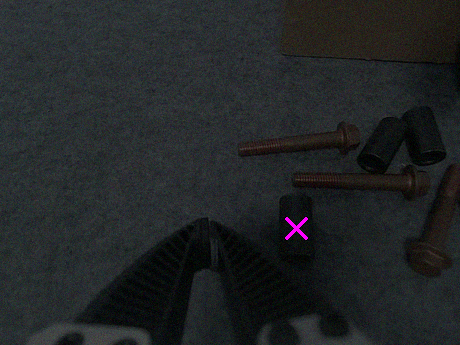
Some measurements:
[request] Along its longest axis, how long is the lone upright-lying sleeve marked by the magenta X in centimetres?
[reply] Looks like 2.9cm.
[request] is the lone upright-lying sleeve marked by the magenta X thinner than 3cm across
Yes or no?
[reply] Yes.
